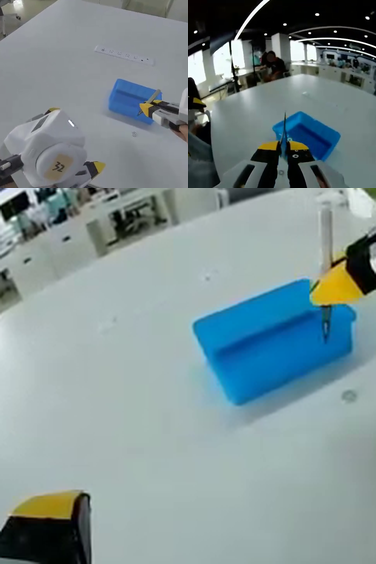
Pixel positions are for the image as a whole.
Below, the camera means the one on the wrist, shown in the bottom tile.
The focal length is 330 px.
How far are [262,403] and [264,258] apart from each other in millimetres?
394

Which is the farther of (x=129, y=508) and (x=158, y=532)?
(x=129, y=508)

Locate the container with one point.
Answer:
[271,345]

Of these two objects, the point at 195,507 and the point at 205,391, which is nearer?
the point at 195,507

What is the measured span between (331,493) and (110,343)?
17.51 inches

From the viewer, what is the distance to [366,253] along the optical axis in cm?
20.1

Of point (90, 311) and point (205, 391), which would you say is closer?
point (205, 391)

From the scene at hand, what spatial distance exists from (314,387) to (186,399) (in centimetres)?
15.4

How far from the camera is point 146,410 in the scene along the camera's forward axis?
1.351 feet

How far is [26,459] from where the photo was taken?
1.389 feet

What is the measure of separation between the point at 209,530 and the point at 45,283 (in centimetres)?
263.1

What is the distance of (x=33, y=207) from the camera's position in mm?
4031

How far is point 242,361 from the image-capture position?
40.7 cm

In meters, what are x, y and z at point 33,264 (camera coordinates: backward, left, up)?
(-2.332, 1.297, 0.831)

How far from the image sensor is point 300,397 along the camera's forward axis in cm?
33.5

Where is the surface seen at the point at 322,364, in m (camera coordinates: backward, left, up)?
(-0.353, -0.154, 0.011)

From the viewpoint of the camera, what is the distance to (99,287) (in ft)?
2.699

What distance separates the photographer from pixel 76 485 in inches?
14.12
